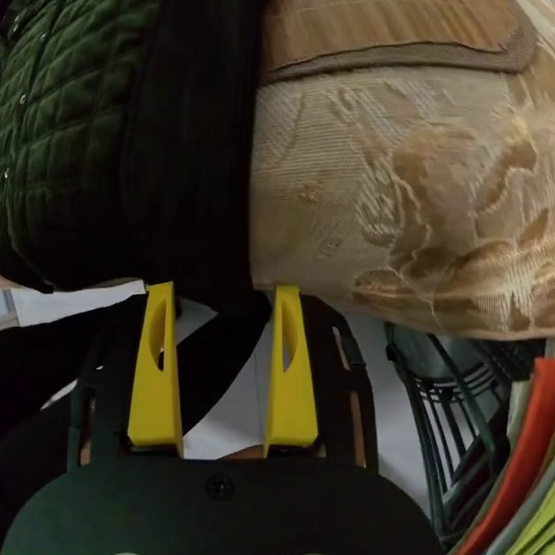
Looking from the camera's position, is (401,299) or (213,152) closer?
(213,152)

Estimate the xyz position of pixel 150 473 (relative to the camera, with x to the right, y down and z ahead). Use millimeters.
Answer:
(-26, 43, 38)

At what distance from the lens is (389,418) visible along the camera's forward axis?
731 mm

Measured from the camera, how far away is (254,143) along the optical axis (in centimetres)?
11.5

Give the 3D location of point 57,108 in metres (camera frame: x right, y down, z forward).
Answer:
(-0.179, -0.156, 0.132)

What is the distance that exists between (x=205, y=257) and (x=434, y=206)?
0.139 m

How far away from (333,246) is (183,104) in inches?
4.58

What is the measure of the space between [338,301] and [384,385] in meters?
0.690

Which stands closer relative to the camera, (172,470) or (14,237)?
(172,470)

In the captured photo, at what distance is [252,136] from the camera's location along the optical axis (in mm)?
115

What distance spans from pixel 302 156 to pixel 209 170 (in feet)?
0.162

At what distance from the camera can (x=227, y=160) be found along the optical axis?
0.392 ft

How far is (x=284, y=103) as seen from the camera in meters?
0.106

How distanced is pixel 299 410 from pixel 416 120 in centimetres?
12.6

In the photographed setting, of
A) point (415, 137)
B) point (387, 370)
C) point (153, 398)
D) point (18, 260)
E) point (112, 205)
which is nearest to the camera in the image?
point (153, 398)

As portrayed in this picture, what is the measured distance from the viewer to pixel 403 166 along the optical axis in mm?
103

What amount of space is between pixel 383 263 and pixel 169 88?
162 millimetres

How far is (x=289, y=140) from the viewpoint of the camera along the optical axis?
0.365 feet

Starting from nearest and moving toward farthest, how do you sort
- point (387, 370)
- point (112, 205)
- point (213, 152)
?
point (213, 152) < point (112, 205) < point (387, 370)

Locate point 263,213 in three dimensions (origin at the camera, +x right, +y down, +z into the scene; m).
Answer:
(-0.007, -0.036, 0.139)

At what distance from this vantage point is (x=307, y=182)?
0.119m

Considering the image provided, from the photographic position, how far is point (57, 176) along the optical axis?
0.496ft

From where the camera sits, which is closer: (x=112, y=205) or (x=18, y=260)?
(x=112, y=205)
